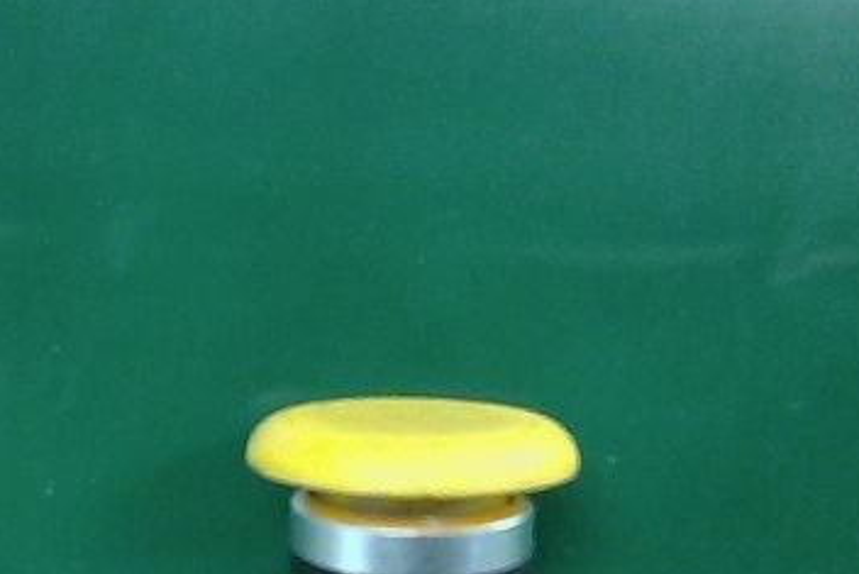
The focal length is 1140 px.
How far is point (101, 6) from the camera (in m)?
0.14
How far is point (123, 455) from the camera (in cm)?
14.8
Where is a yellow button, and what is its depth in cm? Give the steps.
Location: (442, 450)
Edge pixels: (247, 449), (577, 449)
Apparent size = 577 - 247 = 330 px
True size ≈ 4.0 cm
Distance = focal length * true size / apparent size = 1140 * 4.0 / 330 = 13.8 cm
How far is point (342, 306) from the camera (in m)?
0.14
